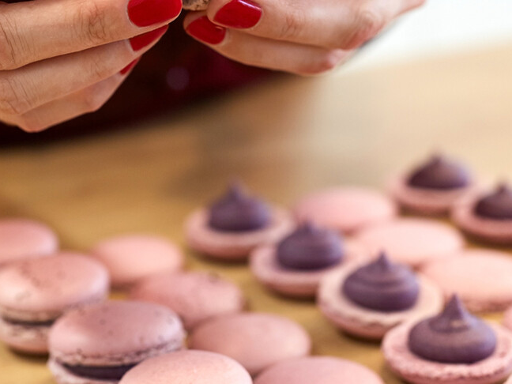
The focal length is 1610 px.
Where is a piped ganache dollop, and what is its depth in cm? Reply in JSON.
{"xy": [453, 336], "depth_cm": 48.7}
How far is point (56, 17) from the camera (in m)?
0.46
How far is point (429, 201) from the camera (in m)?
0.62
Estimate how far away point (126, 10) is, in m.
0.46
